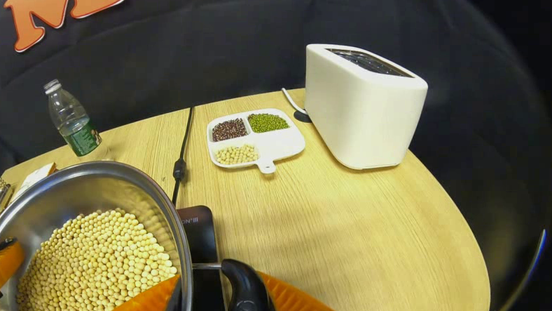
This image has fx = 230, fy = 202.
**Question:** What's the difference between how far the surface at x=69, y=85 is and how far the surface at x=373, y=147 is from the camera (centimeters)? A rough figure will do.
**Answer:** About 7 cm

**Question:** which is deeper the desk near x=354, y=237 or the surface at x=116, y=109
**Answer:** The surface at x=116, y=109

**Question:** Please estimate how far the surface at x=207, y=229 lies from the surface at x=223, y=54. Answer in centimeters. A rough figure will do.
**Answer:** About 48 cm

